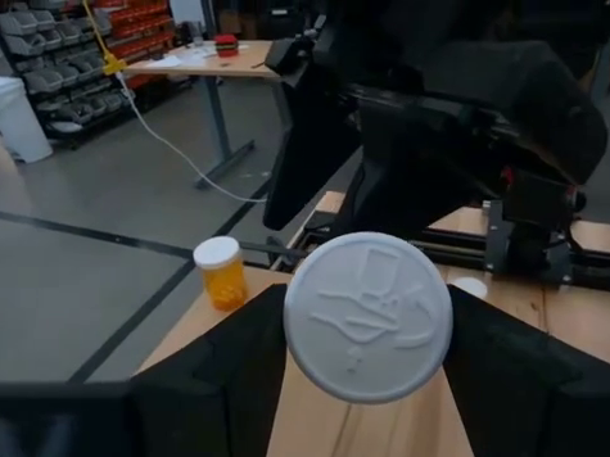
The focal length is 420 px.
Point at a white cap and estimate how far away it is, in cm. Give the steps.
Location: (367, 335)
Edges: (368, 232), (368, 403)
Size in the image = 403 - 232 = 171 px
Physical size: about 3.6 cm
Depth = focal length * physical size / size in the image = 420 * 3.6 / 171 = 8.8 cm
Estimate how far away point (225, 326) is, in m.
0.079
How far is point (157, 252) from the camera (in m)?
2.208
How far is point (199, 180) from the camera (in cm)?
282.7
